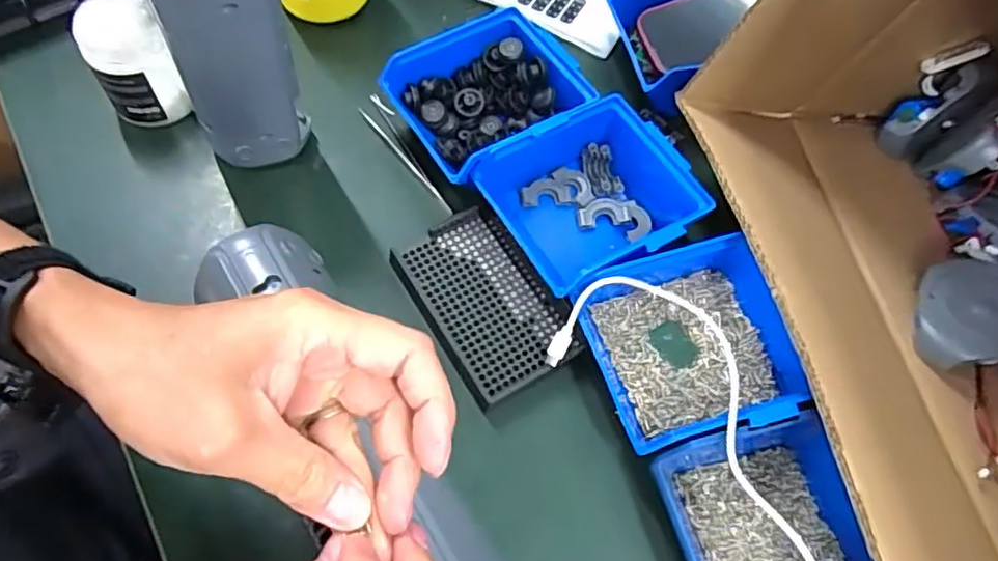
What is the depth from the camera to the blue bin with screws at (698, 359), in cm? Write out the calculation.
Edges: (599, 371), (782, 317)
Actual size parallel to the image plane ~ 12.7 cm
Size in the image = sqrt((782 - 599)**2 + (371 - 317)**2) = 191 px
Focal length ~ 620 px
Distance from the camera = focal length * actual size / size in the image = 620 * 12.7 / 191 = 41.2 cm
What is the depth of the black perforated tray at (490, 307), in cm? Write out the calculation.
Edges: (440, 225), (539, 380)
Actual size parallel to the image plane ~ 13.2 cm
Size in the image = sqrt((539 - 440)**2 + (380 - 225)**2) = 184 px
Distance from the camera = focal length * actual size / size in the image = 620 * 13.2 / 184 = 44.5 cm
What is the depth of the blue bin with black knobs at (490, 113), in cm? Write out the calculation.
Edges: (417, 139), (561, 44)
Actual size parallel to the image plane ~ 13.9 cm
Size in the image = sqrt((561 - 417)**2 + (139 - 44)**2) = 173 px
Distance from the camera = focal length * actual size / size in the image = 620 * 13.9 / 173 = 49.8 cm
